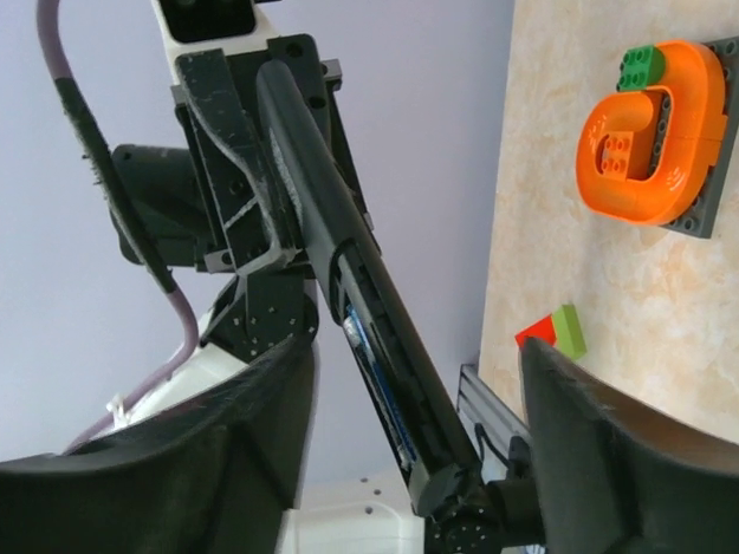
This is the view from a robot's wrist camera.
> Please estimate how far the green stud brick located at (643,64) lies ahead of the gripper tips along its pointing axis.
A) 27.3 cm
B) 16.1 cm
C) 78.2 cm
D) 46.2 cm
A) 27.3 cm
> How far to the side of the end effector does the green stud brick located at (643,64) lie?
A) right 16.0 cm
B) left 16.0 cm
A) right 16.0 cm
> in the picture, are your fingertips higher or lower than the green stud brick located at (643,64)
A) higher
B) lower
B) lower
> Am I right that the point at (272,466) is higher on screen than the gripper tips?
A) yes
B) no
B) no
